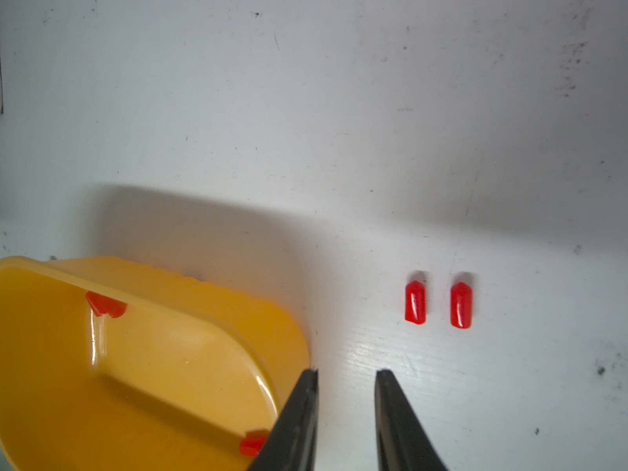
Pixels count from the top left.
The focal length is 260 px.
[INFO] the shallow yellow-orange plastic storage box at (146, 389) separation from fingertips: 24.1 centimetres
